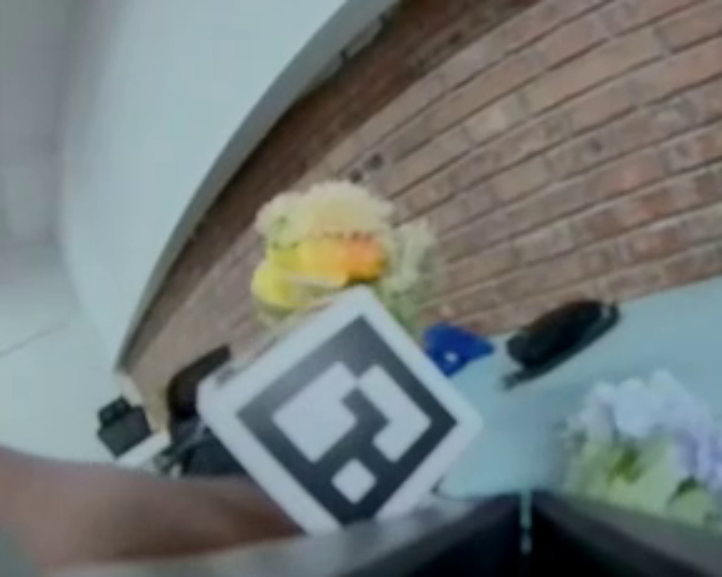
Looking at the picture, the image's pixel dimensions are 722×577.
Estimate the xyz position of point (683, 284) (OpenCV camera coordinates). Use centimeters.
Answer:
(50.1, -1.2, 44.7)

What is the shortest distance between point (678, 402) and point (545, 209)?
19.60 inches

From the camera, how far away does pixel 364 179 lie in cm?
85.8

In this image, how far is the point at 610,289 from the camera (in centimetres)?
54.2

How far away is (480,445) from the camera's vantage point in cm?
39.9

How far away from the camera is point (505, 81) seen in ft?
1.860

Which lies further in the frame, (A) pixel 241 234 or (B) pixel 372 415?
(A) pixel 241 234

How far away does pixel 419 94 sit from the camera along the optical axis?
0.693 metres

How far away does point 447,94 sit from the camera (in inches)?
25.66

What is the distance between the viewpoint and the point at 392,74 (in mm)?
724

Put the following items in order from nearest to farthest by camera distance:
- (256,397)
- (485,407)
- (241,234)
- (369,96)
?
(256,397), (485,407), (369,96), (241,234)

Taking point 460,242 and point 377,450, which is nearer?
point 377,450

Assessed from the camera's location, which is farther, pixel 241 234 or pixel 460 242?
pixel 241 234

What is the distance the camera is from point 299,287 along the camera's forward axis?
0.261 metres

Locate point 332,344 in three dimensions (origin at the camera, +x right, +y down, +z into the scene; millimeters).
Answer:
(-9, 17, 122)

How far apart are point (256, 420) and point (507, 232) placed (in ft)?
2.078

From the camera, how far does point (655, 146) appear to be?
1.391ft

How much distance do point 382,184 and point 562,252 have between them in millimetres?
418

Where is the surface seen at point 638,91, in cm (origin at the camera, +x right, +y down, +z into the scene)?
(38.1, -31.0, 41.9)

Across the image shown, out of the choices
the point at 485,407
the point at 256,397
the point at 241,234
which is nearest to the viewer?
the point at 256,397

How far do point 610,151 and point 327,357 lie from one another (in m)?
0.576

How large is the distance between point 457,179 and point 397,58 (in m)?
0.275

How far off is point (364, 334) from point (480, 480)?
11.73 inches
